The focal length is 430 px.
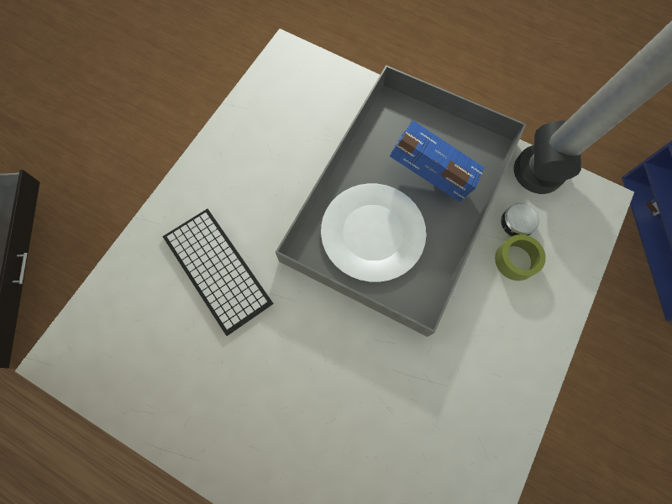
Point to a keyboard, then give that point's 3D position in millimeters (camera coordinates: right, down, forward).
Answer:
(217, 271), at (-285, 48, 1029)

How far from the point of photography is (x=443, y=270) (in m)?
1.048

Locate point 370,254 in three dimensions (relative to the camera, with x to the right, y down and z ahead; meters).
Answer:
(0.086, 0.007, 1.054)

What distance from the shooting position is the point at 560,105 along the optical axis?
2206 millimetres

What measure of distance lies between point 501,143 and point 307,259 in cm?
61.9

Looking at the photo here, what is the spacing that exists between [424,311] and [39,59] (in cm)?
246.4

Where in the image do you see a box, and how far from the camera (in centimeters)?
[437, 161], 99.9 centimeters

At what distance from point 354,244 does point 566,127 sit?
0.547 m

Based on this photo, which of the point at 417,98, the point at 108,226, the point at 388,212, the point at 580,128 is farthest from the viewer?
the point at 108,226

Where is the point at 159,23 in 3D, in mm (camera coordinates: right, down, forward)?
(-972, -1253, 2344)

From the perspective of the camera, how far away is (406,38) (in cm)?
233.3

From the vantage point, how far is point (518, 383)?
3.181 feet

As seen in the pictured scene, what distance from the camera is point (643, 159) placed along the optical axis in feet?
6.931

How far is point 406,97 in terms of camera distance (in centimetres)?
120.7

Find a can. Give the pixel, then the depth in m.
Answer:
[520, 220], 1.057 m

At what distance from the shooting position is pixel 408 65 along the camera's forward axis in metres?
2.274

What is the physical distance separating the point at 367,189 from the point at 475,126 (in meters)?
0.366

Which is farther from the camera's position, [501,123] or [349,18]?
[349,18]

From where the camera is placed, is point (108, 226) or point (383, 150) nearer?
point (383, 150)

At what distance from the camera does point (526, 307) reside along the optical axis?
1.024m
